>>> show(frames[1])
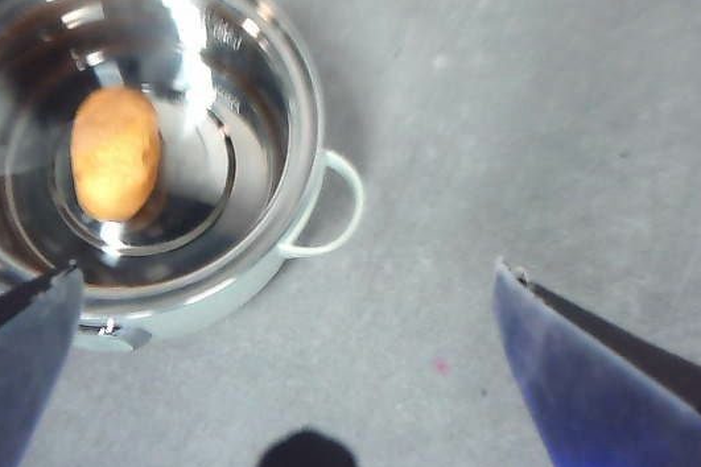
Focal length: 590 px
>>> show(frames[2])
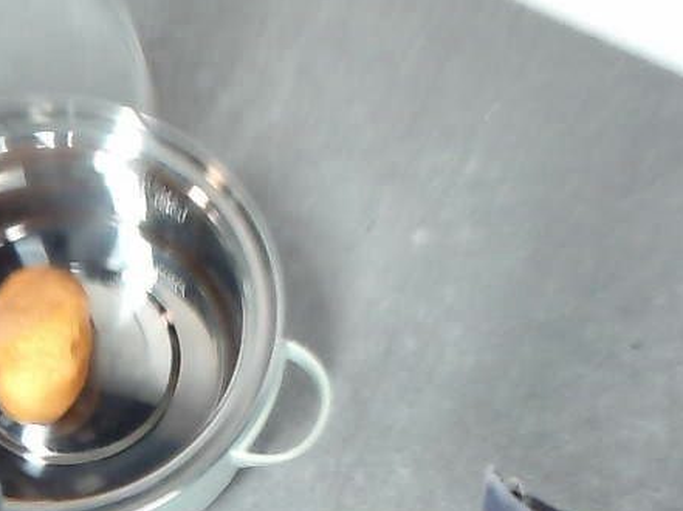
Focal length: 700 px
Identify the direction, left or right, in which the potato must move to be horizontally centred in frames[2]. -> right
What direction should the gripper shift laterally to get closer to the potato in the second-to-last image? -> left
